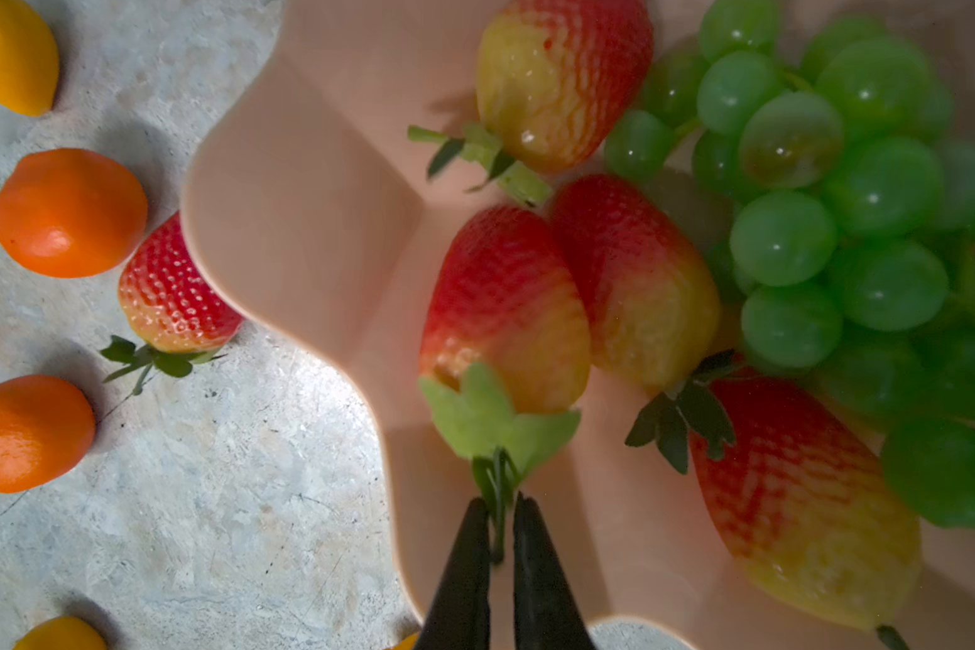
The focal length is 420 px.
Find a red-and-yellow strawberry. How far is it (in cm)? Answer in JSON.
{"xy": [815, 527], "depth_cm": 8.8}
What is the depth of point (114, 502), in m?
0.189
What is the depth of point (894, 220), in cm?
8.2
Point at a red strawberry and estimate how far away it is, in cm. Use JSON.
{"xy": [643, 278], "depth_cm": 10.8}
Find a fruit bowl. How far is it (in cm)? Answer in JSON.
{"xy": [316, 220], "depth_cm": 10.5}
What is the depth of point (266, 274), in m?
0.097
